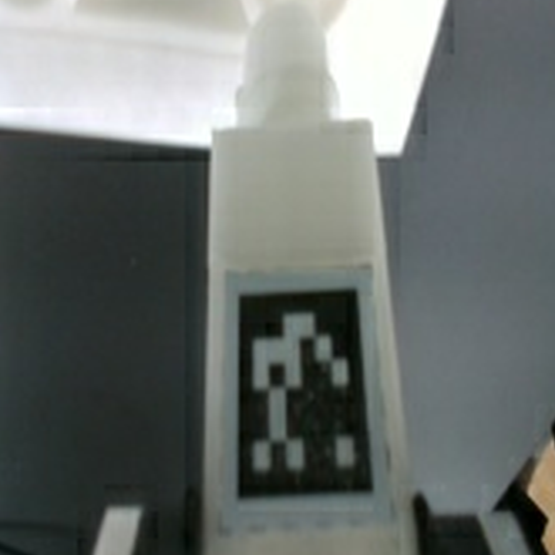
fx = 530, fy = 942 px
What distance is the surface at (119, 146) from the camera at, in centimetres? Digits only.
19.5
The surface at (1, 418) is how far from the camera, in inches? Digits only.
11.3
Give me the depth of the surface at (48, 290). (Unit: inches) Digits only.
9.2
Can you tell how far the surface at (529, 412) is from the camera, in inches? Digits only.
12.4
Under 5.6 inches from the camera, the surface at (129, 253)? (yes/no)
no
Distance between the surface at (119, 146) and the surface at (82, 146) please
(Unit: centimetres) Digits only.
1.3
